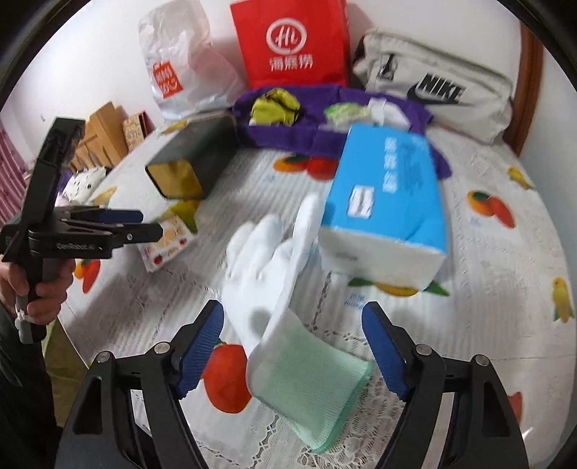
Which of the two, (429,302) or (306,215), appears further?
(429,302)

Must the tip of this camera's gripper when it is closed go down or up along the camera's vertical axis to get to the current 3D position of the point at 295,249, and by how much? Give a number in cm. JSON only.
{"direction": "up", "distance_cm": 3.4}

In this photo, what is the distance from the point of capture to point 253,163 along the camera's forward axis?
0.28m

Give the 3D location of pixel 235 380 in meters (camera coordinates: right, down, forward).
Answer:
(-0.041, 0.097, 0.133)

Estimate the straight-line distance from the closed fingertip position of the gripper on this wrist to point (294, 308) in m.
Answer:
0.03

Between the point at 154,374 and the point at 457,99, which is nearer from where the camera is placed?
the point at 154,374

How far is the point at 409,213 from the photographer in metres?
0.13

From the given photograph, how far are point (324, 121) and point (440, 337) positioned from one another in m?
0.34

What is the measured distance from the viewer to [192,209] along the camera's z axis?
0.24 m

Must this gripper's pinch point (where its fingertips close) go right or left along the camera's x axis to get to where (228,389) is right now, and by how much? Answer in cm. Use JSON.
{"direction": "left", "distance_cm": 4.7}

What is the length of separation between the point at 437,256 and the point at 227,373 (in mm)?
164

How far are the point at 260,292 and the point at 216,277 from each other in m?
0.07

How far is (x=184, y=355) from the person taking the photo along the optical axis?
0.217ft

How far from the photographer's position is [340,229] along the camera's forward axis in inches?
5.19

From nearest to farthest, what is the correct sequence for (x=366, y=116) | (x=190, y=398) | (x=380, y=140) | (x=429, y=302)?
(x=190, y=398) → (x=429, y=302) → (x=380, y=140) → (x=366, y=116)

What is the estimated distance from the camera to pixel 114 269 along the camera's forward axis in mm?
205

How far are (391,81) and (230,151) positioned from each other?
12.87 inches

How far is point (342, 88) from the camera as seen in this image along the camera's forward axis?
1.136 ft

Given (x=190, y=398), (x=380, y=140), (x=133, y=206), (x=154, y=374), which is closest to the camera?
(x=154, y=374)

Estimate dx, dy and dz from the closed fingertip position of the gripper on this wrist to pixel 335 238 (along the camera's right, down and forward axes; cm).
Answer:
(2.6, -4.1, 1.0)

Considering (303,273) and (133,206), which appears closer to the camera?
(303,273)

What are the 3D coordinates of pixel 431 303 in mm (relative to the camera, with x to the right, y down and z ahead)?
(110, 46, 147)

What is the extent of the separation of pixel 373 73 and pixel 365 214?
1.285 feet

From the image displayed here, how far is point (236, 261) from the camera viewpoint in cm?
16.0

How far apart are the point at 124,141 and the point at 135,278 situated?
0.94 metres

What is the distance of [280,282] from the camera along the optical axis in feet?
0.45

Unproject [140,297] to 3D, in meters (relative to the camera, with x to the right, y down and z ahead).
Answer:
(-0.153, 0.052, 0.181)
